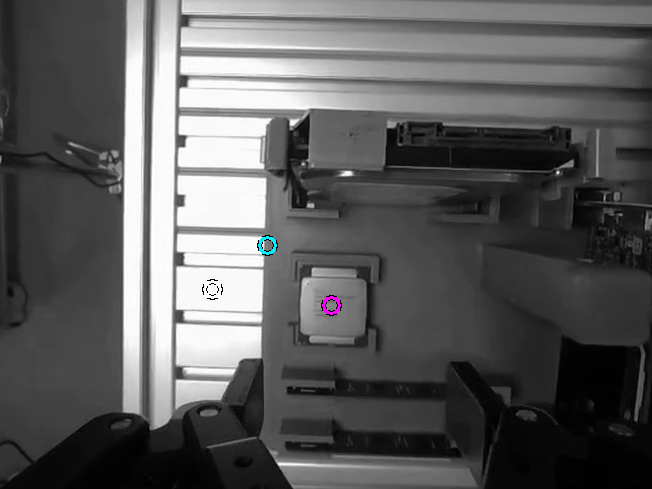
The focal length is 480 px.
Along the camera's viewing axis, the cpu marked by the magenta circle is 302 mm out.
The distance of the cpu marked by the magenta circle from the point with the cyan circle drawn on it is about 57 mm.
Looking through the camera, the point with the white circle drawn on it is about 324 mm away.
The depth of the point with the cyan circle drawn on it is 313 mm.
